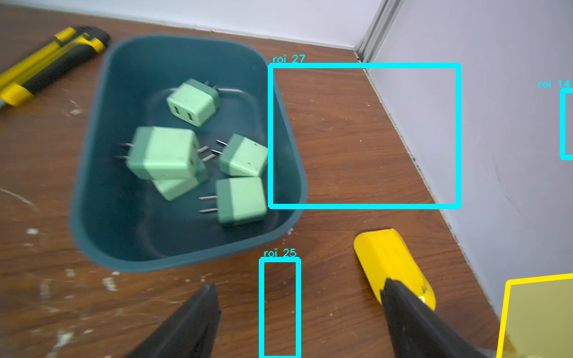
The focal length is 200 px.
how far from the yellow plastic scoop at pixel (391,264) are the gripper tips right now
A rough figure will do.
17cm
